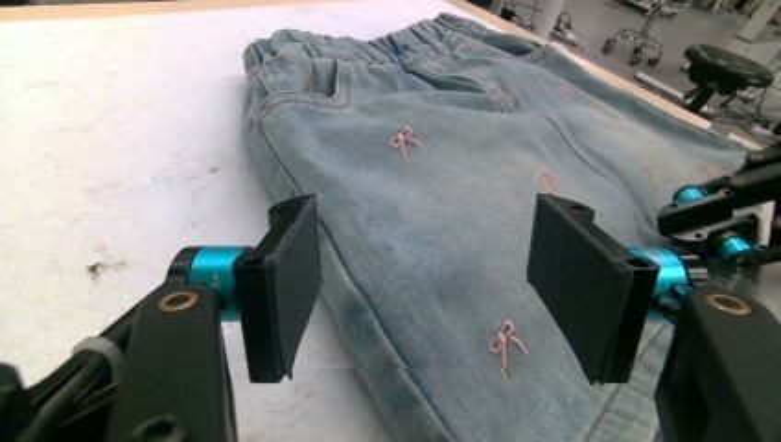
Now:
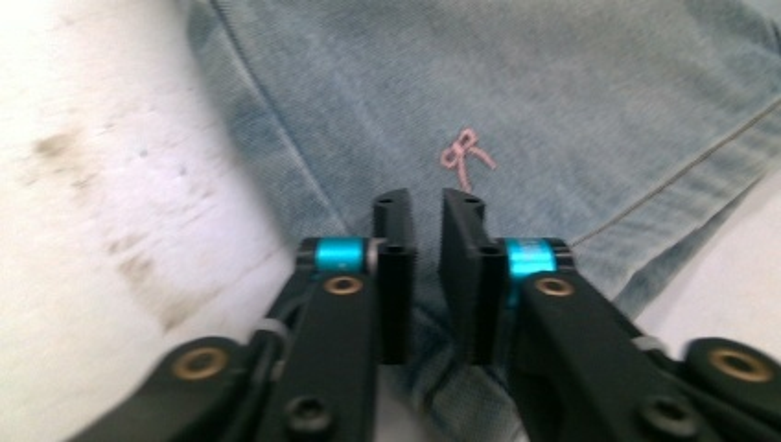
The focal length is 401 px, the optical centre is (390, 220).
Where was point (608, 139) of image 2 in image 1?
hidden
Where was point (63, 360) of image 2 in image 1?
out of view
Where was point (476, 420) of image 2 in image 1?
out of view
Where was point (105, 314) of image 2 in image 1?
out of view
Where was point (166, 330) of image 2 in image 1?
out of view
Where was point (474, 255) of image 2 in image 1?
on the gripper
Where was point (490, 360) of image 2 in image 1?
on the gripper
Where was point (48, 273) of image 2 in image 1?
out of view
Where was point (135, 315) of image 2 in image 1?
out of view
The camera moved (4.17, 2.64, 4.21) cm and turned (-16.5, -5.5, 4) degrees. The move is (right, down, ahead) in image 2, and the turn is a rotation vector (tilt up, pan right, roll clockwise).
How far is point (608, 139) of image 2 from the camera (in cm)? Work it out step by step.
In image 1: hidden, so can't triangulate
Estimated depth ≈ 12.6 cm
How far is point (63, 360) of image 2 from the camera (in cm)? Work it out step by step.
In image 1: out of view, so can't triangulate
Estimated depth ≈ 9.1 cm
